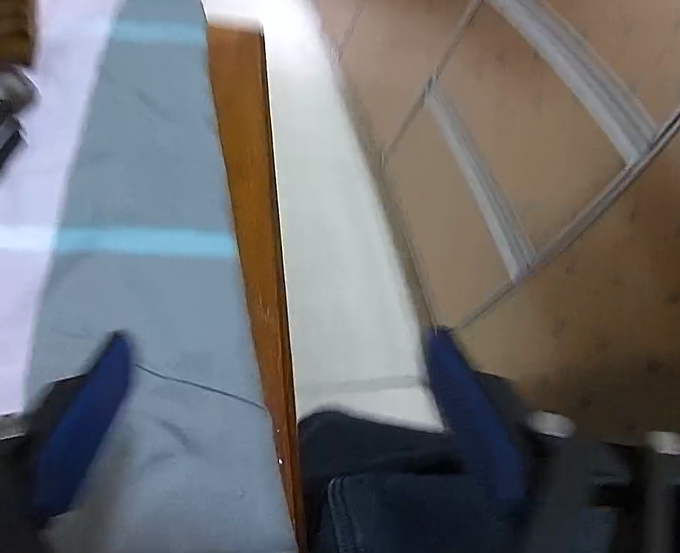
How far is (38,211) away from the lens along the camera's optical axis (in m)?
0.205

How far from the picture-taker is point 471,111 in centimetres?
68.2

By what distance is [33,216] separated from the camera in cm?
20.3

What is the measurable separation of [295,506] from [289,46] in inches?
49.76

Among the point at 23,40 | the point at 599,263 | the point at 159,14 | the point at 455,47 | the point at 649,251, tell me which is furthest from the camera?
the point at 455,47

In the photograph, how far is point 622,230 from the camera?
0.447 meters

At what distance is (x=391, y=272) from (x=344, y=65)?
0.619 meters

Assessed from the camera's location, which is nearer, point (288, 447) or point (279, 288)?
point (288, 447)

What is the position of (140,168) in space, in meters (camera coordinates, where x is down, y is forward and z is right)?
(-0.062, 0.241, -0.118)

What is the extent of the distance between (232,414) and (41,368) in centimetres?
9.2

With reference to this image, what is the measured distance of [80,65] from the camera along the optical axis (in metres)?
0.264

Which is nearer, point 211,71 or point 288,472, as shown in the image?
point 288,472

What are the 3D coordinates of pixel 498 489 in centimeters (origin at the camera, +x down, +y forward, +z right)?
(4.2, 7.6, 3.1)

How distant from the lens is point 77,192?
0.720 feet

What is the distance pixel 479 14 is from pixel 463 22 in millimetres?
44

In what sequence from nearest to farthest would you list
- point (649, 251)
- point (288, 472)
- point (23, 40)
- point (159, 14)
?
point (288, 472)
point (23, 40)
point (159, 14)
point (649, 251)

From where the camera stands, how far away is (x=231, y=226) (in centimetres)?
24.3

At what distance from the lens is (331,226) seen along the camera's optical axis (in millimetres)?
887

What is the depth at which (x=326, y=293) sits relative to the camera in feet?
2.634

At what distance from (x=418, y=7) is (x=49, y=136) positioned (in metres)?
0.805

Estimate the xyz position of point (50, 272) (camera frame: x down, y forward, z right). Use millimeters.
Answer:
(2, 193, -145)

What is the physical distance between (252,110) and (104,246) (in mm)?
162

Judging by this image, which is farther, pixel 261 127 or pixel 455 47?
pixel 455 47
